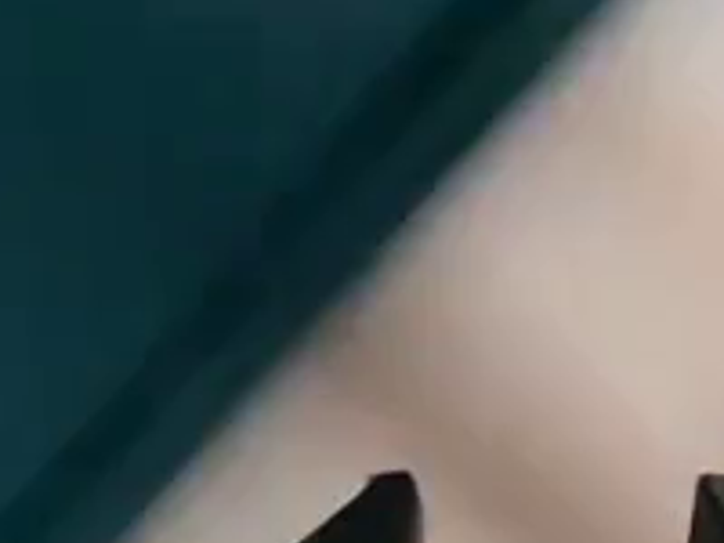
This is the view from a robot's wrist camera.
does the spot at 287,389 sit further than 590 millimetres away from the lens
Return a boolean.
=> False
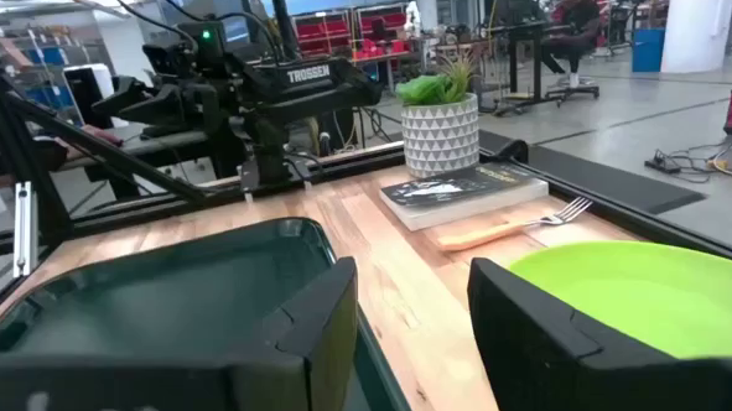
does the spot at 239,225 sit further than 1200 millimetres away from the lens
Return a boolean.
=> False
